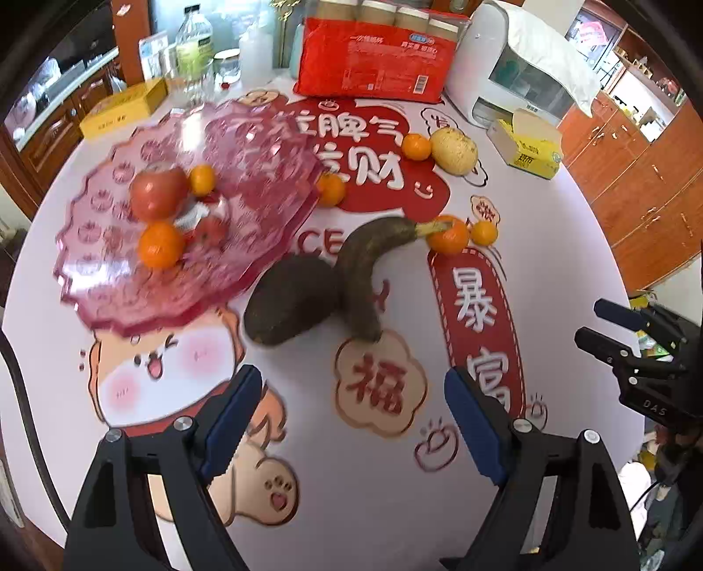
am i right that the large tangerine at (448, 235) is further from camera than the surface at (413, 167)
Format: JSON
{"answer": false}
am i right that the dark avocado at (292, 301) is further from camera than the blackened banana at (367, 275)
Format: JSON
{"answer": false}
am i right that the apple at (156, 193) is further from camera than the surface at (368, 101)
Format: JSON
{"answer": false}
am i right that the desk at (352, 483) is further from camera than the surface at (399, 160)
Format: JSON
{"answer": false}
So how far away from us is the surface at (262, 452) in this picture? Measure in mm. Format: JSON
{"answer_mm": 180}
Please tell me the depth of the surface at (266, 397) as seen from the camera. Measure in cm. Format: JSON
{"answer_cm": 19.7}
